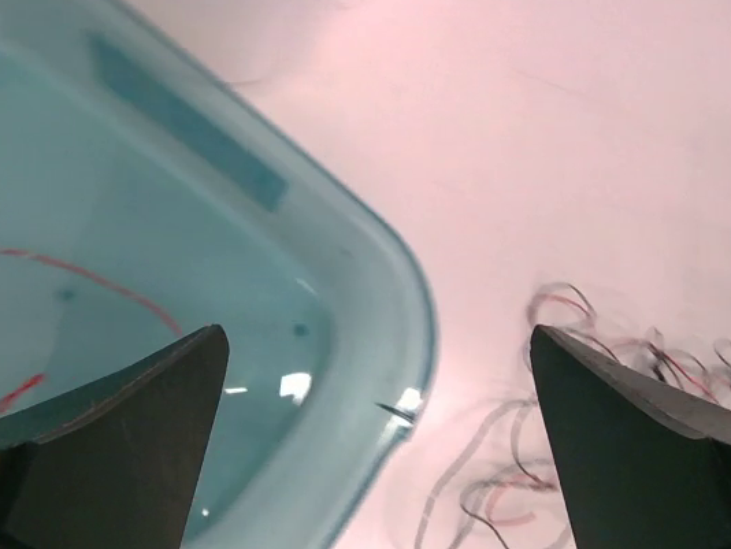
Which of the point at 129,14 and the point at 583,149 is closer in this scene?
the point at 129,14

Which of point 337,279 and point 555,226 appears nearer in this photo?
point 337,279

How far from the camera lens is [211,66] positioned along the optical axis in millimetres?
313

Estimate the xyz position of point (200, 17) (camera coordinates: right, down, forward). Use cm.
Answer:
(-7.6, -11.8, 24.8)

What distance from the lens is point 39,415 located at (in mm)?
87

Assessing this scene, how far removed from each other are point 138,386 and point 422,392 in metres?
0.19

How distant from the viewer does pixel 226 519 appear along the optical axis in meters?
0.32

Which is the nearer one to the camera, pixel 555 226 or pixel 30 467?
pixel 30 467

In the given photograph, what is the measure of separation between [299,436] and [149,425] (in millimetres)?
239

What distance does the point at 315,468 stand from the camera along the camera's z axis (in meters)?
0.29

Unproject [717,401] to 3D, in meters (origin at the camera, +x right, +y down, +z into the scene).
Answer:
(0.294, 0.106, 0.434)

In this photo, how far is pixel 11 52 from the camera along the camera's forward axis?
313mm

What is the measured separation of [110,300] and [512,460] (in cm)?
28.3

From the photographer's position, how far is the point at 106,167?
32.3cm

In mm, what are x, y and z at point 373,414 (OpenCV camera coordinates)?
(4, 72, 278)

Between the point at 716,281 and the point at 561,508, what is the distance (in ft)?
0.79

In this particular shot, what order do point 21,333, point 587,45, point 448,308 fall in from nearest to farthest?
1. point 21,333
2. point 448,308
3. point 587,45

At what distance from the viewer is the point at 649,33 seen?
0.47 m

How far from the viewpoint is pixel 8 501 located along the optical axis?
0.07 meters

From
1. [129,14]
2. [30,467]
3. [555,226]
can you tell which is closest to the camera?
[30,467]

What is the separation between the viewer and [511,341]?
0.39 meters

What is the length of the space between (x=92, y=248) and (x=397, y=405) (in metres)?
0.20

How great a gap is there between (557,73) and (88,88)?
343 millimetres
